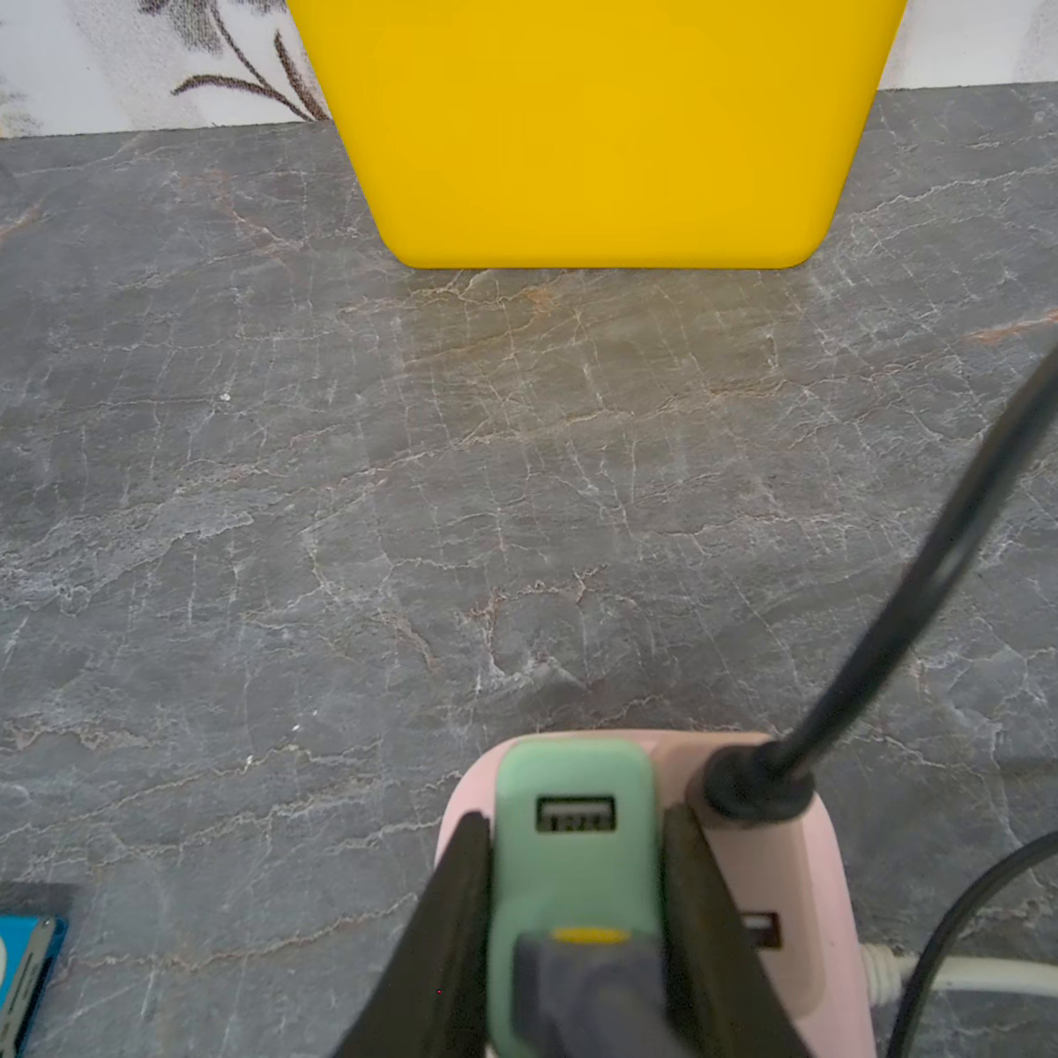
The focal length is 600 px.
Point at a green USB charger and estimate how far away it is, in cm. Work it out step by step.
Pixel: (576, 846)
Edge pixels: (492, 897), (660, 897)
Apparent span = 660 - 492 = 168 px
Actual span: about 2.2 cm
Depth = focal length * actual span / apparent span = 600 * 2.2 / 168 = 7.9 cm
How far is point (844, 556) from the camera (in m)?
0.204
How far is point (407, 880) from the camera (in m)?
0.168
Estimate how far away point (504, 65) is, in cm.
20.5
